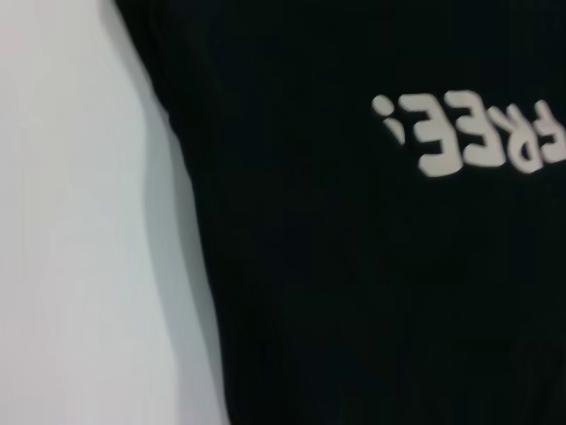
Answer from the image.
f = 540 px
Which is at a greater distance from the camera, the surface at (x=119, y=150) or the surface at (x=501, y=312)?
The surface at (x=501, y=312)
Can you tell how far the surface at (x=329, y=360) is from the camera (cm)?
Approximately 23.3 cm
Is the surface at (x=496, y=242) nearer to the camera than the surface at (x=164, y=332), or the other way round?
The surface at (x=164, y=332)
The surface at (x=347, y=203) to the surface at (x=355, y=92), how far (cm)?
Approximately 7.1 cm
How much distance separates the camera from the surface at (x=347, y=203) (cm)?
Approximately 26.9 cm
